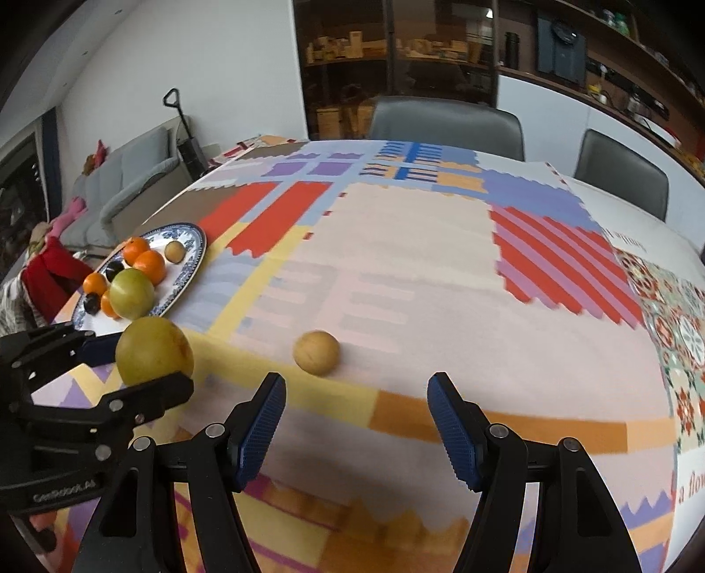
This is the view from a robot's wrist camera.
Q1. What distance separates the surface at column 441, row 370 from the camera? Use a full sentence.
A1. The distance between the lens and the surface at column 441, row 370 is 16.2 cm.

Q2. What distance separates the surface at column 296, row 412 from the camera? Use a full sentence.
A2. The distance between the lens and the surface at column 296, row 412 is 15.0 cm.

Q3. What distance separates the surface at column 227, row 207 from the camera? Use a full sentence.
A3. The distance between the lens and the surface at column 227, row 207 is 34.5 cm.

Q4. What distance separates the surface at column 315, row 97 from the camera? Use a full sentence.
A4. The distance between the lens and the surface at column 315, row 97 is 100.9 cm.

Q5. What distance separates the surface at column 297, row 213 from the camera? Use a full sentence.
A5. The distance between the lens and the surface at column 297, row 213 is 30.6 cm.

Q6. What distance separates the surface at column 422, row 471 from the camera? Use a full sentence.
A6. The distance between the lens and the surface at column 422, row 471 is 12.2 cm.

